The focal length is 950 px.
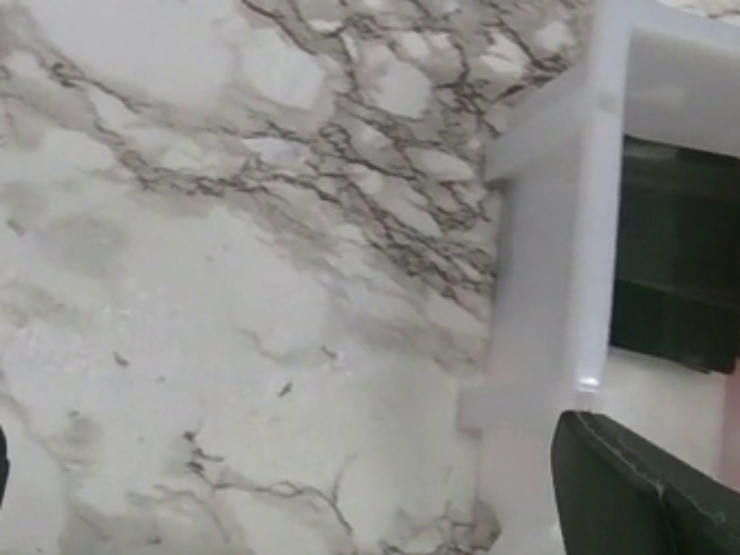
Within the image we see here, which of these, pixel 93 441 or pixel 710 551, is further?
pixel 93 441

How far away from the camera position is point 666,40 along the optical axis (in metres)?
0.300

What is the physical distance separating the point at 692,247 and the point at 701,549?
0.279 m

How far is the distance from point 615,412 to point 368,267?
0.108 metres

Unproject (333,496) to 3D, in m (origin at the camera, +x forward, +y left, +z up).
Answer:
(0.320, 0.013, -0.074)

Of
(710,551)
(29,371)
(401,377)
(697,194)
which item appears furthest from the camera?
(697,194)

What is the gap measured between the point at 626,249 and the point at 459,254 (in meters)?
0.060

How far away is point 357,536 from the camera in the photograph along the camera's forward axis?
0.321 m

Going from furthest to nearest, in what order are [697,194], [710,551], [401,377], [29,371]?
[697,194]
[401,377]
[29,371]
[710,551]

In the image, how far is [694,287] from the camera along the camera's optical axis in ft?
1.167

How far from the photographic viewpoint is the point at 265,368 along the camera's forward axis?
12.58 inches

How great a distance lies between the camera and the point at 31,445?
293mm

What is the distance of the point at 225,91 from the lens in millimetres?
330

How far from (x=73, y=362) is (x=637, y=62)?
0.670 ft

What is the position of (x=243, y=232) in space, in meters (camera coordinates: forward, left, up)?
(0.324, 0.043, 0.015)

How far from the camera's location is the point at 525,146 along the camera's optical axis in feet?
1.082

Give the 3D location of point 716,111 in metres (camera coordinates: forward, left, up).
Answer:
(0.337, -0.120, 0.057)

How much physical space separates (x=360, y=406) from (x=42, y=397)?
0.345 feet

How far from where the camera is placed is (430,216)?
0.347 meters

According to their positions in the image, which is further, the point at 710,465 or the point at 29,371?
the point at 710,465

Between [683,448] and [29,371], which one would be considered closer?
[29,371]

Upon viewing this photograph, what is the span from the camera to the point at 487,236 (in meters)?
0.353

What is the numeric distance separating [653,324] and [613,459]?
0.786ft
